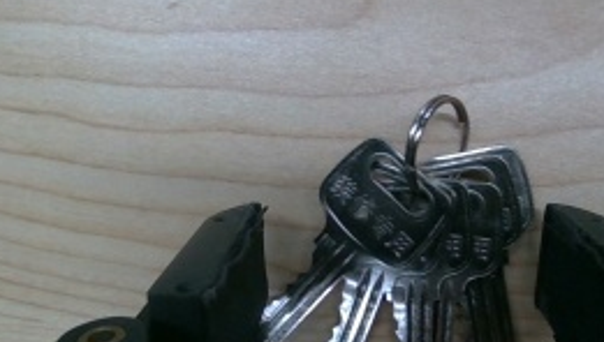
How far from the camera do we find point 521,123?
3.95 inches

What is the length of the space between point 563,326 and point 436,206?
3.2cm

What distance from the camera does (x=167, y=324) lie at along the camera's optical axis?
0.067 meters

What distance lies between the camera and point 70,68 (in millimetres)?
118

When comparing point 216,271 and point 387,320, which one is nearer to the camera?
point 216,271

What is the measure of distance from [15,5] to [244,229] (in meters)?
0.079

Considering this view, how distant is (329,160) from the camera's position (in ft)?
0.352

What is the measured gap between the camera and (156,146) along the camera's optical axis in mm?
114

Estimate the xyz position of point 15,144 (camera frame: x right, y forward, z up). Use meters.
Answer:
(-0.063, 0.120, 0.006)

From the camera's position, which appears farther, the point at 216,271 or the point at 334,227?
the point at 334,227

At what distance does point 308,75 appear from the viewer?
0.109 m

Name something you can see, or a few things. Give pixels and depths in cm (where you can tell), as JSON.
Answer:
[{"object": "wooden table", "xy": [47, 75], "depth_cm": 11.9}, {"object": "split ring", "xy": [436, 128]}]

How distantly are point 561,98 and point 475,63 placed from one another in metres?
0.019

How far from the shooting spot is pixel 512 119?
0.330 ft

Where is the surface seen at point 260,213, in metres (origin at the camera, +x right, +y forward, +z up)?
(-0.008, 0.106, -0.009)

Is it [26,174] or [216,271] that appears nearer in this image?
[216,271]

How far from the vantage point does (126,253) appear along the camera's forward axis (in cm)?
11.5

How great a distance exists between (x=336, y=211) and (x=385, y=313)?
0.082 ft
